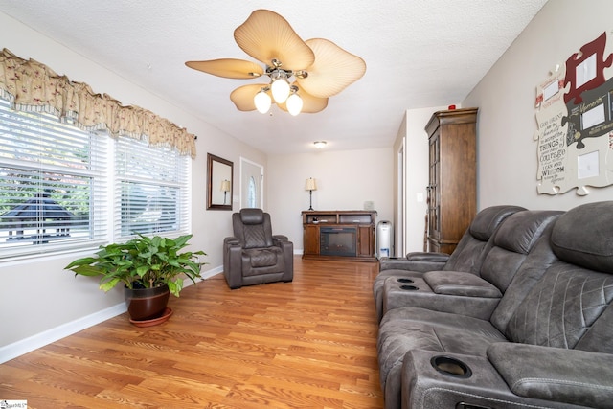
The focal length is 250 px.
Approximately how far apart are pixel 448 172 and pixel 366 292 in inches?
66.2

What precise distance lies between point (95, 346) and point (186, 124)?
263 centimetres

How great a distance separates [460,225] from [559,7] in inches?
69.6

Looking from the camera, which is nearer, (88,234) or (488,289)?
(488,289)

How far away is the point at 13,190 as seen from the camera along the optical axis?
5.83ft

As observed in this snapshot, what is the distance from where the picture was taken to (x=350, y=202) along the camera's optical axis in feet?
18.4

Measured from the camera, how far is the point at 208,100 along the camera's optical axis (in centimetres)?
298

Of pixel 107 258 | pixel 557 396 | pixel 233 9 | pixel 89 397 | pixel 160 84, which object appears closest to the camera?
pixel 557 396

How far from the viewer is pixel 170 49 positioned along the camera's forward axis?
204 centimetres

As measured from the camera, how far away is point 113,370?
157cm

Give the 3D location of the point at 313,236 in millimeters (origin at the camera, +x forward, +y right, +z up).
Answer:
(5320, 155, -684)

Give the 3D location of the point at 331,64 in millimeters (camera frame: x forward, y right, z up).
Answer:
(1507, 156, 857)

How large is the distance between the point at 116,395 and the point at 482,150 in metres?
3.43

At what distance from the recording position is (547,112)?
158 centimetres

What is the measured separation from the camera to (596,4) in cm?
125

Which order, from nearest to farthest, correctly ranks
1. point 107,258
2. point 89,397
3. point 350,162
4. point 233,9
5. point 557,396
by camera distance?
point 557,396
point 89,397
point 233,9
point 107,258
point 350,162

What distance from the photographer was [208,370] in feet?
5.16

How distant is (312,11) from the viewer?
5.37 feet

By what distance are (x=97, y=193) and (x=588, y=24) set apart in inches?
147

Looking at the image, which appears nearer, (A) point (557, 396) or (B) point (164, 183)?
(A) point (557, 396)

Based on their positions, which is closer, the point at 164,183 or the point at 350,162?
the point at 164,183

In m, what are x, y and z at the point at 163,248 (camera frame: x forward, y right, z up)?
(2.22, -1.29, -0.40)

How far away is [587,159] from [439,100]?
6.47 feet
